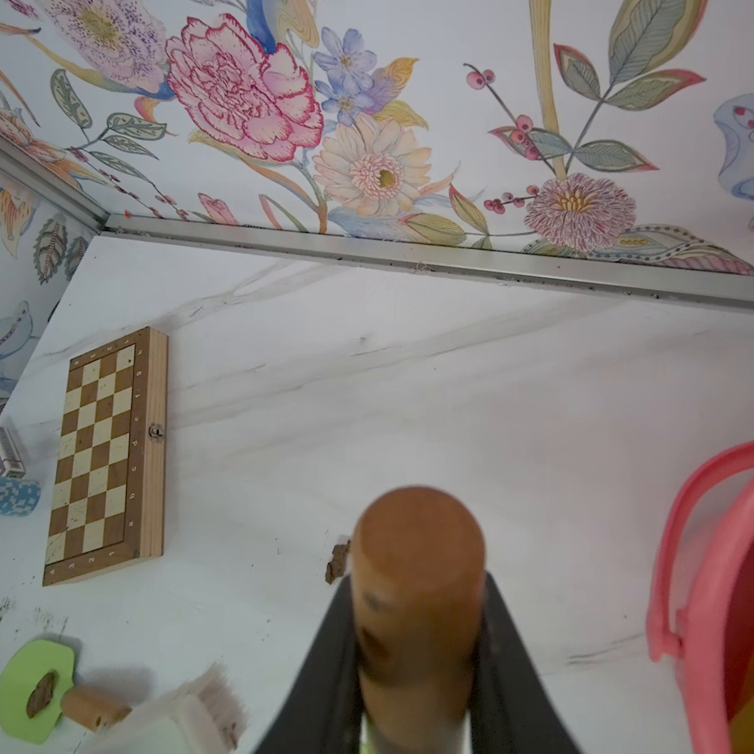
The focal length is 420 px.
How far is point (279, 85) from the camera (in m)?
0.347
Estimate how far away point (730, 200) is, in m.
0.316
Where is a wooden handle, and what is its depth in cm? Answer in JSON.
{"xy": [415, 543], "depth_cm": 6.7}
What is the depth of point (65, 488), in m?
0.455
